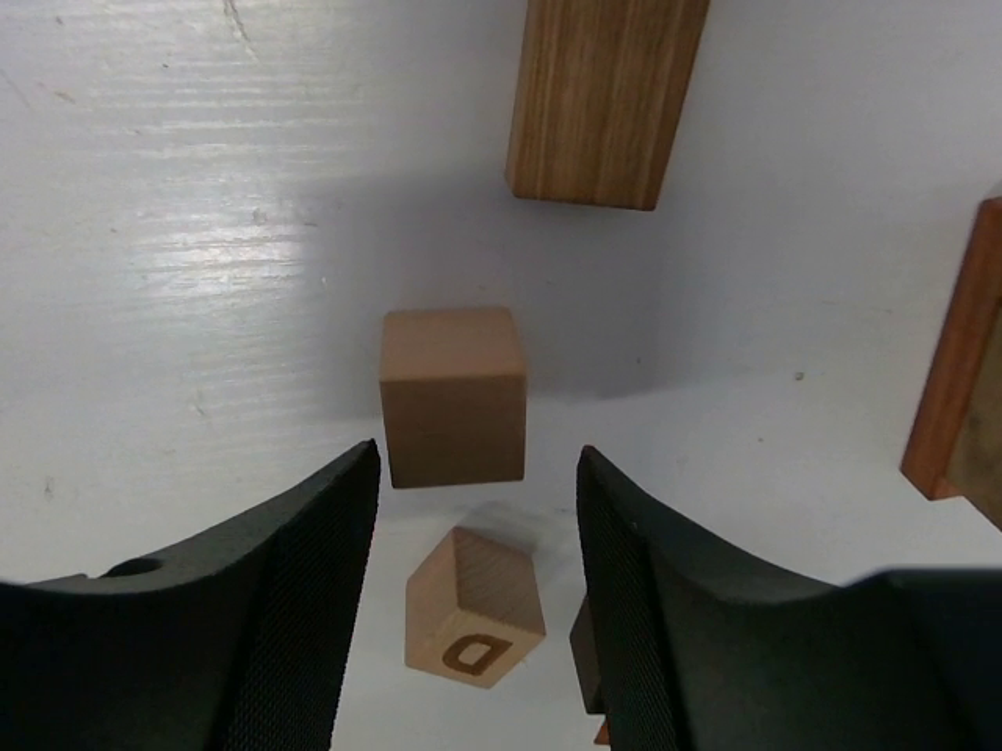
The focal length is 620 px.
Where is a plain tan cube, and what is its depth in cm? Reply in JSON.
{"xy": [453, 395], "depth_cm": 12.4}
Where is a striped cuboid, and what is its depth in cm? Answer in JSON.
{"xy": [605, 97], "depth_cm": 11.1}
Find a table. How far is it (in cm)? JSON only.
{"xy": [611, 423], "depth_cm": 17.1}
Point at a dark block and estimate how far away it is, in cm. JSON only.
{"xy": [583, 657], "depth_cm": 21.1}
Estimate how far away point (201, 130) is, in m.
0.119
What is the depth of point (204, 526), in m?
0.175
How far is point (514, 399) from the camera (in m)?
0.127
